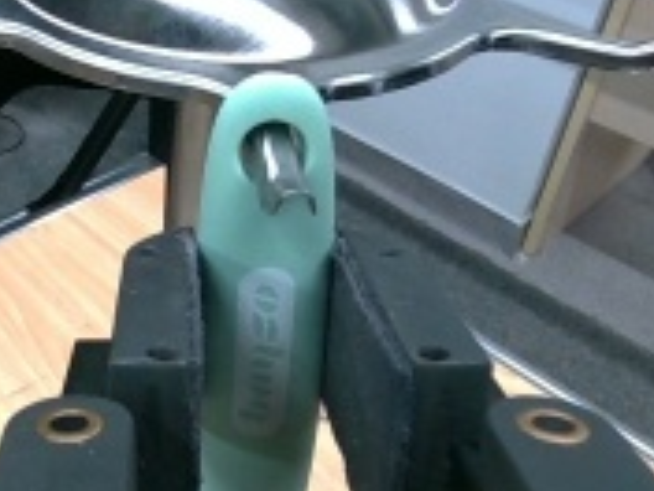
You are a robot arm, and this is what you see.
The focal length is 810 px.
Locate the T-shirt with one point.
The camera can't see the T-shirt from here.
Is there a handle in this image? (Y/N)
Y
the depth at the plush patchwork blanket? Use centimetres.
I don't see the plush patchwork blanket anywhere in the frame.
